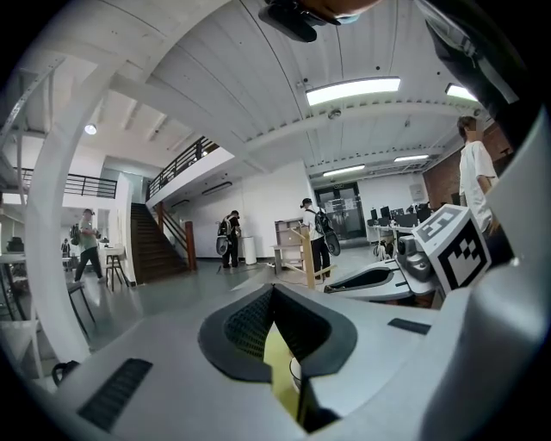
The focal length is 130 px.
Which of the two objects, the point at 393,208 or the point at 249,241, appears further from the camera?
the point at 393,208

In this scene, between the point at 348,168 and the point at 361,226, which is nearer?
the point at 348,168

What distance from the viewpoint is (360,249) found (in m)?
4.079

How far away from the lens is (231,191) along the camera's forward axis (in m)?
4.102

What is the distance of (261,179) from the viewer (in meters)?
3.679

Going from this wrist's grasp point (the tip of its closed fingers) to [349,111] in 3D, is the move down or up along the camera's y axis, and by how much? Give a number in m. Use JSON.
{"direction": "up", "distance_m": 1.911}

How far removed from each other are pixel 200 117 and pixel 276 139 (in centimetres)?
134.7

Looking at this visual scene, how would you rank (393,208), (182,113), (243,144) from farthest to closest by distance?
(393,208) → (243,144) → (182,113)

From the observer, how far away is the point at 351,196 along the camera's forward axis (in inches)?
195.02

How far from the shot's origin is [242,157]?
248.1cm

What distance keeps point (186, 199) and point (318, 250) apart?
489.6 cm

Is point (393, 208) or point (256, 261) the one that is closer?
point (256, 261)

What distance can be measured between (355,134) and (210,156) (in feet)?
11.146

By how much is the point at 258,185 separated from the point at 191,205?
321.2cm

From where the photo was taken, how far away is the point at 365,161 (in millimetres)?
3314

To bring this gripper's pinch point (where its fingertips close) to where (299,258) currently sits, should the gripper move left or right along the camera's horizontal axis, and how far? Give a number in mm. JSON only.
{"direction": "right", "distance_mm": 631}

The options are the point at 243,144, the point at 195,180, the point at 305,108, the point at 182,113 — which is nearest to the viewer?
the point at 182,113

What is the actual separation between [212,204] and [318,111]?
419.6 cm

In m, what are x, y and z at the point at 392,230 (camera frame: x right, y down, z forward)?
(3.352, 0.259, 2.939)

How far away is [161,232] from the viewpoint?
3578 millimetres

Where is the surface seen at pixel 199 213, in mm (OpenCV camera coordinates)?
(-2917, -318, 4668)

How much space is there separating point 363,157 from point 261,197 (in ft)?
11.197

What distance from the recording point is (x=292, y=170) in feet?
10.913

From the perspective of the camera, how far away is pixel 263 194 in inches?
143.66

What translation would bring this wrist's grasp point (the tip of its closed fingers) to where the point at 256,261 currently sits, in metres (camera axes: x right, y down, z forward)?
(-0.505, 1.120, 3.570)

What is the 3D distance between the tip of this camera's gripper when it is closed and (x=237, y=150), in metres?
2.669

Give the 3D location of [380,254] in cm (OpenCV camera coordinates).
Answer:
(252.0, 78.5, 251.0)
